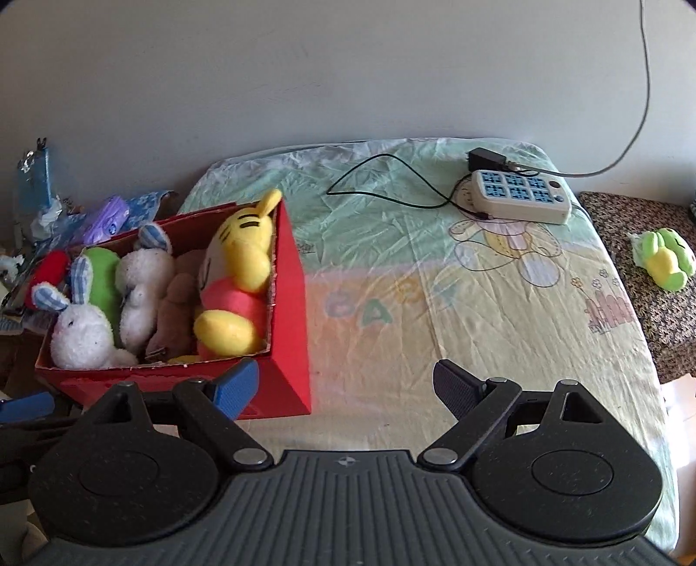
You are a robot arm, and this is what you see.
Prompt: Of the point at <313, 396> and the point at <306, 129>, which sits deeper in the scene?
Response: The point at <306, 129>.

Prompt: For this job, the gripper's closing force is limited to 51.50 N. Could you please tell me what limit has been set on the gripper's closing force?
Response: 51.50 N

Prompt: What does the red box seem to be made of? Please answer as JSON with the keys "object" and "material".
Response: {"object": "red box", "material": "cardboard"}

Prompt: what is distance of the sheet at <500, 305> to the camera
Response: ~36.2cm.

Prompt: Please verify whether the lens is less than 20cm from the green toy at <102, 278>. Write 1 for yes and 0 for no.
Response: 0

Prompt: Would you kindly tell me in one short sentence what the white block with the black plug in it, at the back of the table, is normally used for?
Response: It is used to supply power to several electrical devices.

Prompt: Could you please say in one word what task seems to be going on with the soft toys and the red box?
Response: Sorting

